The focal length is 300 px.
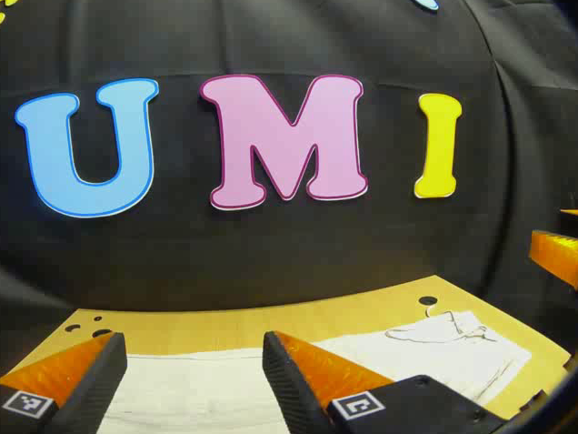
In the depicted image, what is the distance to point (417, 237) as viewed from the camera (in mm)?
729

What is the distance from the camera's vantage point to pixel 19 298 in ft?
1.659

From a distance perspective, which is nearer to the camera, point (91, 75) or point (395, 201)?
point (91, 75)

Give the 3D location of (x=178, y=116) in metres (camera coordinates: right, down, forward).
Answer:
(-0.196, -0.214, 0.483)

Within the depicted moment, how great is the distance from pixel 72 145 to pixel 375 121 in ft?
2.096

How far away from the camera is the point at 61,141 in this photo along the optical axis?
0.421 m

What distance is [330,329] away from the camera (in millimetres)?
617

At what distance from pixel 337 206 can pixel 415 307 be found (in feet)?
1.224

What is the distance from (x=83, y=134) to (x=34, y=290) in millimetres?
523

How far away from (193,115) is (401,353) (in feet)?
2.193

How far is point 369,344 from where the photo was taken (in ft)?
1.793

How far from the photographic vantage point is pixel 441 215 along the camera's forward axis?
0.729 metres

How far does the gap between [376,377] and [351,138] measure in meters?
0.551

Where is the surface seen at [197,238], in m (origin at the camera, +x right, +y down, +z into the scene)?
(-0.187, 0.053, 0.580)

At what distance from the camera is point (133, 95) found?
44.1cm

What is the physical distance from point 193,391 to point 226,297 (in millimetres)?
294

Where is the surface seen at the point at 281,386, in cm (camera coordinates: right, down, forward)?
(0.3, 8.8, 11.4)

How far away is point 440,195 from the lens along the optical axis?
70.1 cm

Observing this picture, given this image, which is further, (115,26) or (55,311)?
(55,311)

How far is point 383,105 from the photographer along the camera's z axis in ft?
1.929

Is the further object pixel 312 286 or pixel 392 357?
pixel 312 286
